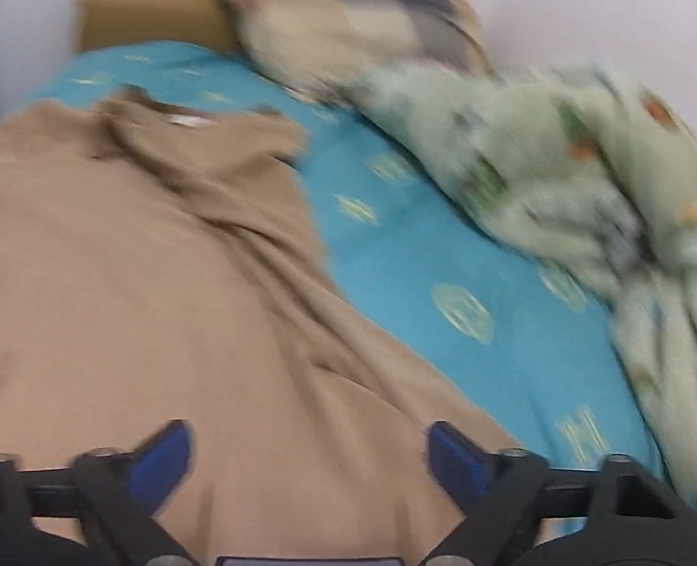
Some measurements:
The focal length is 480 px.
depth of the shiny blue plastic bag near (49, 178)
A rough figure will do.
I don't see the shiny blue plastic bag anywhere in the frame.
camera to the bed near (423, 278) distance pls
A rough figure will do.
48 cm
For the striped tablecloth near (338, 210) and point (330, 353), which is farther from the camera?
I can't see the striped tablecloth here.
